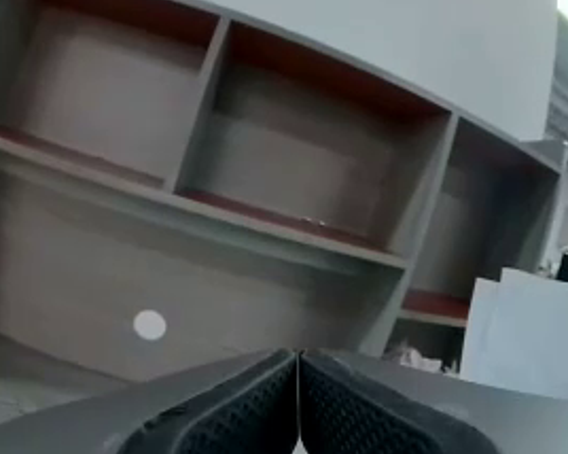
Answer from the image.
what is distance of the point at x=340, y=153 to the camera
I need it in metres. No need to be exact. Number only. 0.46
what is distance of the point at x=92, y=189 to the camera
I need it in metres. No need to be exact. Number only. 0.40
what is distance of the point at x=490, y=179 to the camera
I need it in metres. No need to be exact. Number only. 0.52
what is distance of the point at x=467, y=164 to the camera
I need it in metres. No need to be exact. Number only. 0.50
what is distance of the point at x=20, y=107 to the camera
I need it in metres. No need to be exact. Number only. 0.35
